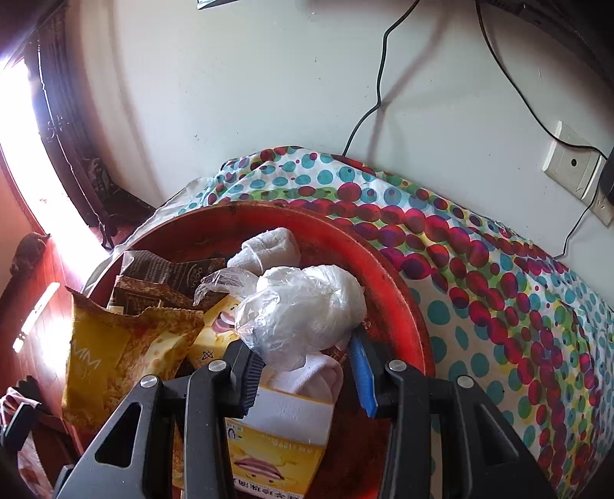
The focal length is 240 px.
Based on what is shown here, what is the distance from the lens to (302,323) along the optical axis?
0.094 meters

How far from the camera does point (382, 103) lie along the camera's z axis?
0.884ft

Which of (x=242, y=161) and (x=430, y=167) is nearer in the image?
(x=430, y=167)

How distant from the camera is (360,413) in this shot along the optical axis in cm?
14.7

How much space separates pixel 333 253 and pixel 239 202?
11.5 centimetres

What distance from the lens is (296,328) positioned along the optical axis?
0.093 metres

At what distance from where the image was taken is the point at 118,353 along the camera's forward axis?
0.101 meters

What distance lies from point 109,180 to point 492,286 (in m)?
2.492

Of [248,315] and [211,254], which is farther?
[211,254]

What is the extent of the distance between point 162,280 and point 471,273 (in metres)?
0.306

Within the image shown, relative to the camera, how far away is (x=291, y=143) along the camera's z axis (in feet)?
1.334

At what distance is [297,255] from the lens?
0.219 meters

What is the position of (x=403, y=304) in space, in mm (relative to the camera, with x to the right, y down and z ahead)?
(74, 33, 166)

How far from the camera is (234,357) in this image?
3.26 inches

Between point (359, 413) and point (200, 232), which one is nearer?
point (359, 413)

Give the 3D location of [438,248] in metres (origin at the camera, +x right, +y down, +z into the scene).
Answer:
(0.151, -0.014, 0.240)

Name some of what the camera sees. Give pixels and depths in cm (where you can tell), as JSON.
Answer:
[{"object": "red round basin", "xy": [395, 278], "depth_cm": 17.8}, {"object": "socket", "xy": [571, 165]}, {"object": "polka-dot cloth", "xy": [518, 307]}, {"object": "yellow snack bag", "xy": [99, 357]}, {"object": "rolled white sock", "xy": [268, 246], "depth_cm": 20.6}]

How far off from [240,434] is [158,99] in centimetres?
82.8
